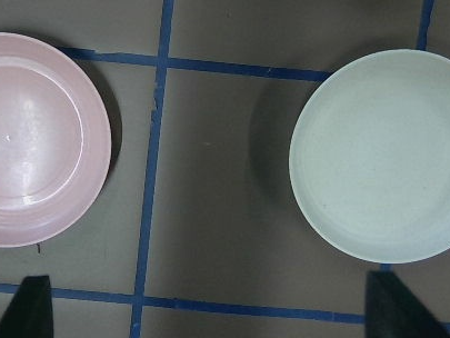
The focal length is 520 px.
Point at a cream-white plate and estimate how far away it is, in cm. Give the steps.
Pixel: (398, 155)
Endpoints: (398, 49), (398, 262)
Size in the image = 262 − 49 = 213 px
Real size ≈ 20.3 cm
Distance = focal length × real size ÷ size in the image = 520 × 20.3 ÷ 213 = 49.6 cm
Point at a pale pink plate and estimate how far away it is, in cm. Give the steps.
Pixel: (2, 139)
Endpoints: (2, 33), (2, 247)
Size in the image = 247 − 33 = 214 px
Real size ≈ 20.3 cm
Distance = focal length × real size ÷ size in the image = 520 × 20.3 ÷ 214 = 49.3 cm
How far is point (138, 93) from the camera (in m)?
0.496
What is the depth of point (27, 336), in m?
0.122
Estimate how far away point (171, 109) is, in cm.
49.8
